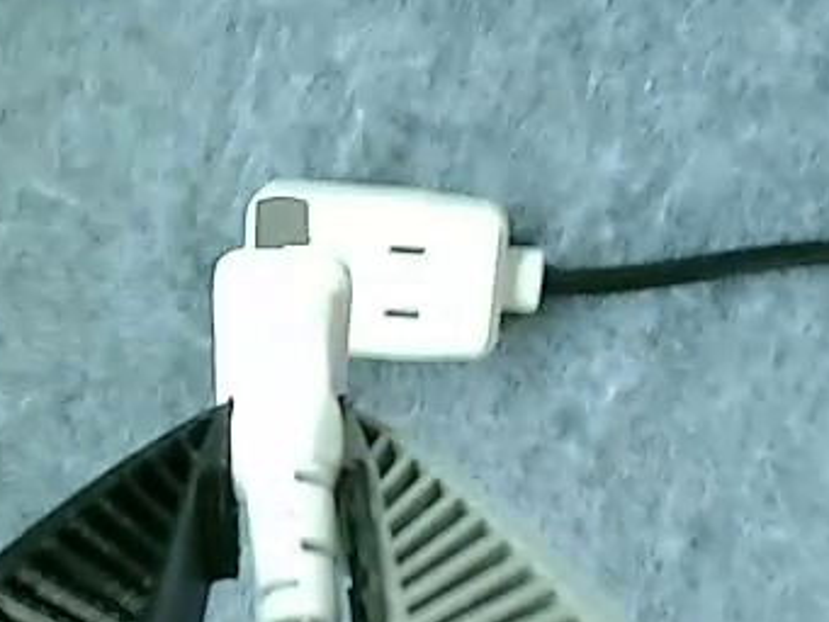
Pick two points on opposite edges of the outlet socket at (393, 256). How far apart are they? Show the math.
Physical size: about 3.2 cm
Edge pixels: (385, 357), (399, 188)
Size in pixels = sqrt((399 - 385)^2 + (357 - 188)^2) = 170 px
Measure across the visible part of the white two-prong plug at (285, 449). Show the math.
Physical size: about 1.2 cm
Edge pixels: (232, 449), (339, 449)
Size in pixels = 339 - 232 = 107 px
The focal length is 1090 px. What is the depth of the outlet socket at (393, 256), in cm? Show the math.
Distance = focal length * physical size / size in pixels = 1090 * 3.2 / 170 = 20.5 cm
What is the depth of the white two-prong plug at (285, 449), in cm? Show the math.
Distance = focal length * physical size / size in pixels = 1090 * 1.2 / 107 = 12.2 cm
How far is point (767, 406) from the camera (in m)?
0.214
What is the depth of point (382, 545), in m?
0.107
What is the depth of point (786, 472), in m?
0.216
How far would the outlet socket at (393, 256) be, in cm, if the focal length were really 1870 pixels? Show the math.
Distance = focal length * physical size / size in pixels = 1870 * 3.2 / 170 = 35.2 cm
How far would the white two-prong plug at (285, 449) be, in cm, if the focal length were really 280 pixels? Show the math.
Distance = focal length * physical size / size in pixels = 280 * 1.2 / 107 = 3.1 cm
